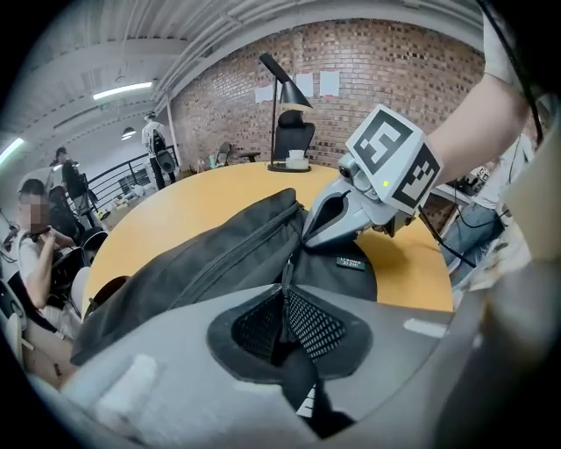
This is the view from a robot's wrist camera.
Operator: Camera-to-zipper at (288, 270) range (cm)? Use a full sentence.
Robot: From where the picture was taken, the zipper at (288, 270) is about 13.6 cm away.
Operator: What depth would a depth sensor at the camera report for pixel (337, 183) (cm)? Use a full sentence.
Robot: In this image, the depth of pixel (337, 183) is roughly 16.4 cm.
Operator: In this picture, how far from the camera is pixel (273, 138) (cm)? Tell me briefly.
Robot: From the lens, pixel (273, 138) is about 54.3 cm away.
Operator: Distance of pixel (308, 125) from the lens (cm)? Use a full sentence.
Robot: The distance from the camera to pixel (308, 125) comes out to 102.6 cm.
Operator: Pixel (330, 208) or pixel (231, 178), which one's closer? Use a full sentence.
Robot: From the camera's viewpoint, the closer of pixel (231, 178) and pixel (330, 208) is pixel (330, 208).
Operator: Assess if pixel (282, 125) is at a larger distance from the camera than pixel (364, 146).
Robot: Yes
